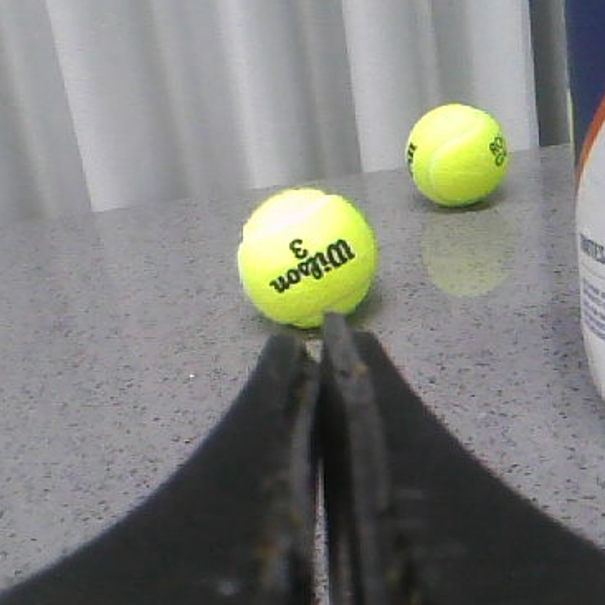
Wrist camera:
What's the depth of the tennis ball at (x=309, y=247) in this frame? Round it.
37 cm

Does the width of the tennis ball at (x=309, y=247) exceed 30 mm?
Yes

